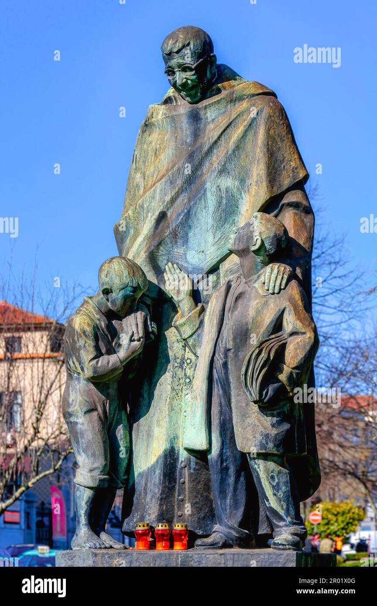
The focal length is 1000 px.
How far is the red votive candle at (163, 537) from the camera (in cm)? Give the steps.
Edges: (162, 523), (162, 550)
Real span: about 16.5 cm
Span in the image = 550 - 523 = 27 px
Depth = focal length * real span / span in the image = 1000 * 16.5 / 27 = 611.1 cm
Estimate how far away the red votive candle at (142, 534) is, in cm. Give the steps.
Edges: (142, 522), (142, 550)
Real span: about 17.0 cm
Span in the image = 550 - 522 = 28 px
Depth = focal length * real span / span in the image = 1000 * 17.0 / 28 = 607.1 cm
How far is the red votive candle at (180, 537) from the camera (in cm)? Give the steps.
Edges: (180, 523), (180, 550)
Real span: about 16.4 cm
Span in the image = 550 - 523 = 27 px
Depth = focal length * real span / span in the image = 1000 * 16.4 / 27 = 607.4 cm
